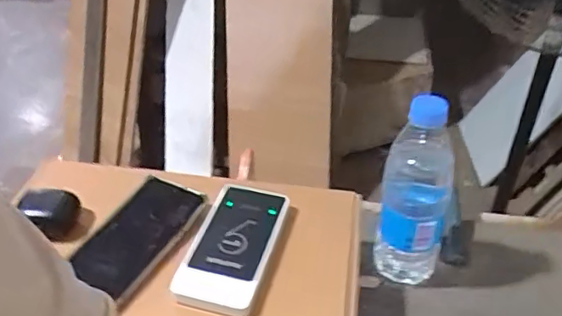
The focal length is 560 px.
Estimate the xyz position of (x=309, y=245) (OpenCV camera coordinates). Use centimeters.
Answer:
(3.1, 9.5, 61.7)

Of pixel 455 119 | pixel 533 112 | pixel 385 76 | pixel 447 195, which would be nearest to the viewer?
pixel 447 195

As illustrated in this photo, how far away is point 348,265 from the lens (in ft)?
1.98

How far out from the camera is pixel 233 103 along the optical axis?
6.725 ft

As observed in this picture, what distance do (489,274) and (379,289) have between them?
120 mm

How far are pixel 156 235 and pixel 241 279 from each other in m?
0.10

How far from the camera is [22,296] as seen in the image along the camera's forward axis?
247 millimetres

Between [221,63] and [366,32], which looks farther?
[366,32]

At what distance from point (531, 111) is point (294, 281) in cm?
105.5

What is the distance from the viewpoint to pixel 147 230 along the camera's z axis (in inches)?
21.35

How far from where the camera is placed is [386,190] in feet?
1.92

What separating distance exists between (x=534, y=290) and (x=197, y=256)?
0.36 m

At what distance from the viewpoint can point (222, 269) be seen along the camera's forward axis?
493mm

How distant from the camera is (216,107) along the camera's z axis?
5.596 feet

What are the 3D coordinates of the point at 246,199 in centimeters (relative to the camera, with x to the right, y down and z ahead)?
(-3.5, 4.2, 57.4)

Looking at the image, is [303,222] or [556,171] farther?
[556,171]

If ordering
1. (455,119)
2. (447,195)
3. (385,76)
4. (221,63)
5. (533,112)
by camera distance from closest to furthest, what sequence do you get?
(447,195) → (533,112) → (221,63) → (385,76) → (455,119)

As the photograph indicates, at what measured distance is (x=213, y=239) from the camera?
20.56 inches

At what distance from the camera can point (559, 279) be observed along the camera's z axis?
60.6cm

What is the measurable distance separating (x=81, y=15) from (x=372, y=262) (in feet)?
4.06

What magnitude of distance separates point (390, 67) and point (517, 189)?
56.9 centimetres

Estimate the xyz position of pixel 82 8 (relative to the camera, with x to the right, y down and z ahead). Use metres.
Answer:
(-0.550, -0.416, 1.536)

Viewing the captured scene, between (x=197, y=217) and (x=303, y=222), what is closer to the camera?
(x=197, y=217)
